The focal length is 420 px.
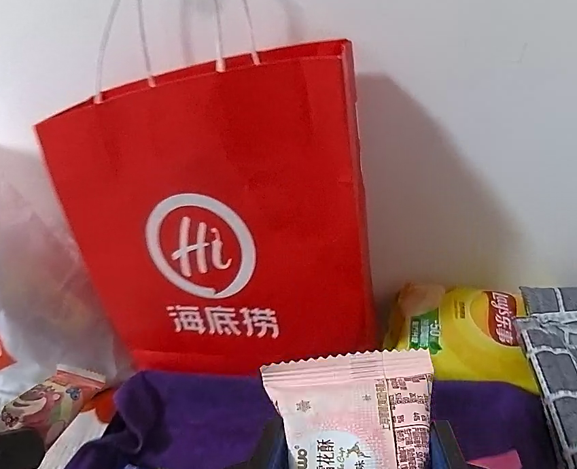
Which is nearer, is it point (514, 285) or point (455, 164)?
point (455, 164)

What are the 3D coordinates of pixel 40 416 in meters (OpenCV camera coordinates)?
(-0.116, 0.073, 0.153)

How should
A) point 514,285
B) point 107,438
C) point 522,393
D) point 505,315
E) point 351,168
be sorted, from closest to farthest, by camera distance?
point 351,168 < point 522,393 < point 107,438 < point 505,315 < point 514,285

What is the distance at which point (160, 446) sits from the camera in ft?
1.020

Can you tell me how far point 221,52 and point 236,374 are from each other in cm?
26.8

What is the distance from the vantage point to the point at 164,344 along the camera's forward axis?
347mm

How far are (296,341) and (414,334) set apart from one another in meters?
0.099

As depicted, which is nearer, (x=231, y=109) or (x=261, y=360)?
(x=231, y=109)

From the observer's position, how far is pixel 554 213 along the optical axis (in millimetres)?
326

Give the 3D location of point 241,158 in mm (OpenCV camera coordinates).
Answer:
(-28, -45, 243)

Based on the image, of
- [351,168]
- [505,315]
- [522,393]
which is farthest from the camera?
[505,315]

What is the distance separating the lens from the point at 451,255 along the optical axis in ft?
1.210

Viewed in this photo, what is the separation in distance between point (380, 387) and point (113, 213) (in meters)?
0.244

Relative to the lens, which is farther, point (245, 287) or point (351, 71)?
point (245, 287)

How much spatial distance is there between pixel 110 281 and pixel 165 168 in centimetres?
12.1

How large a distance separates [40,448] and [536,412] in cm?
31.4

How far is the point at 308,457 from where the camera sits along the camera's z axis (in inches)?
3.79

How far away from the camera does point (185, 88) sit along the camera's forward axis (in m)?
0.228

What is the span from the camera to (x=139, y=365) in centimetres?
36.7

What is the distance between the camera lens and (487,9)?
0.866ft

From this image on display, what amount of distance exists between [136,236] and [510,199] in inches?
12.09

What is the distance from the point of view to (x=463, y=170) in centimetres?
33.1

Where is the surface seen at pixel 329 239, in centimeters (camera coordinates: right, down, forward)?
(2.5, 0.3, 25.7)
